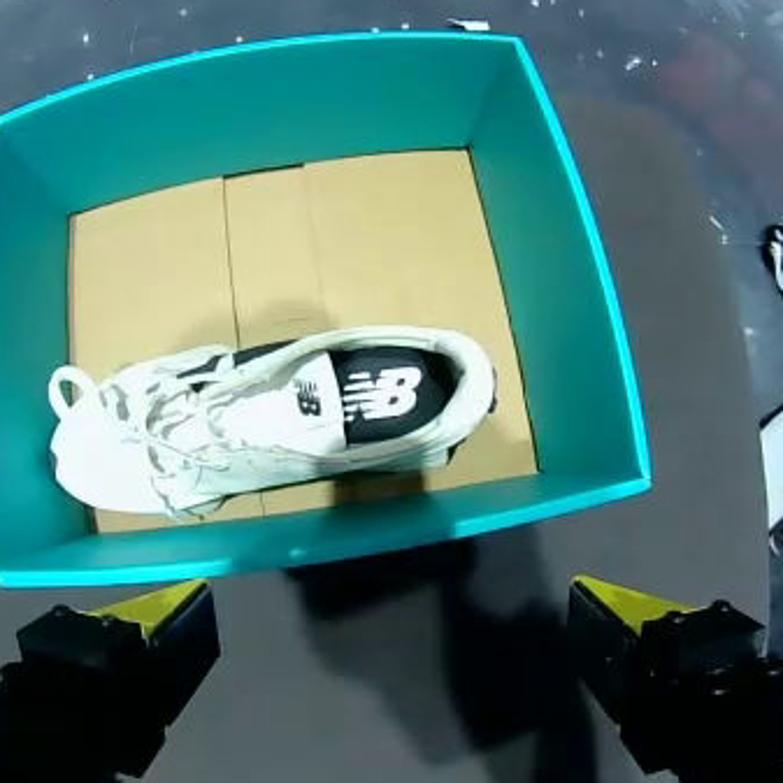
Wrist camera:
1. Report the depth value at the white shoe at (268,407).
262 mm
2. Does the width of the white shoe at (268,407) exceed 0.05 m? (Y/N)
Y
